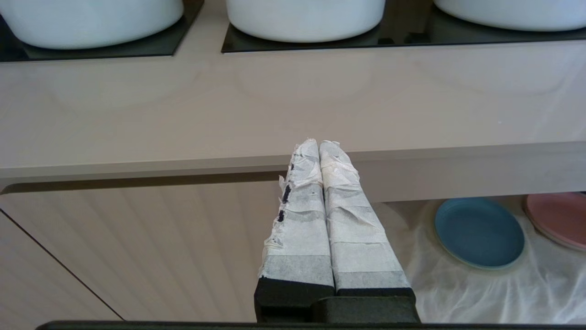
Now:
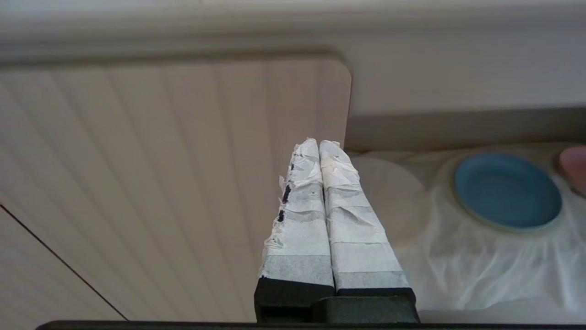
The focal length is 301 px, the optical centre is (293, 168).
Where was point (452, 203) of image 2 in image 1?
[431, 242]
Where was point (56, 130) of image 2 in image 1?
[118, 224]
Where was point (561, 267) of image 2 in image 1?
[523, 299]
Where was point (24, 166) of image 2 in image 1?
[90, 245]
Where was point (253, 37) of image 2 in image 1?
[265, 170]
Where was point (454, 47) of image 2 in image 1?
[410, 171]
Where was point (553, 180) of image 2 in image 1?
[520, 220]
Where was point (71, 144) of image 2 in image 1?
[127, 231]
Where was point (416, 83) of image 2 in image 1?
[385, 189]
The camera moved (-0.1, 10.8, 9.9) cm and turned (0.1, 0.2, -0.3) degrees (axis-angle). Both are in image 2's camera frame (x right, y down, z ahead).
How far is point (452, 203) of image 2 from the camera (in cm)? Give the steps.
In image 1: (431, 242)
Lens distortion: small
Corrected for the turn = (431, 242) rotated by (-0.1, -0.2, 0.3) degrees = (429, 243)
Parallax in y = 243 − 203 = 40 px
Pixels from centre = 243 − 168 = 75 px
Depth = (focal length × move down − pixels from centre × move ahead) ÷ parallax = (301 × 10.8 − 75 × 9.9) ÷ 40 = (3250.8 − 742.5) ÷ 40 = 2508.3 ÷ 40 = 62.7 cm
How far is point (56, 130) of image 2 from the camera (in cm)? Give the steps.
In image 1: (118, 224)
Lens distortion: small
Corrected for the turn = (118, 224) rotated by (-0.1, -0.2, 0.3) degrees = (116, 224)
Parallax in y = 224 − 130 = 94 px
Pixels from centre = 224 − 168 = 56 px
Depth = (focal length × move down − pixels from centre × move ahead) ÷ parallax = (301 × 10.8 − 56 × 9.9) ÷ 94 = (3250.8 − 554.4) ÷ 94 = 2696.4 ÷ 94 = 28.7 cm
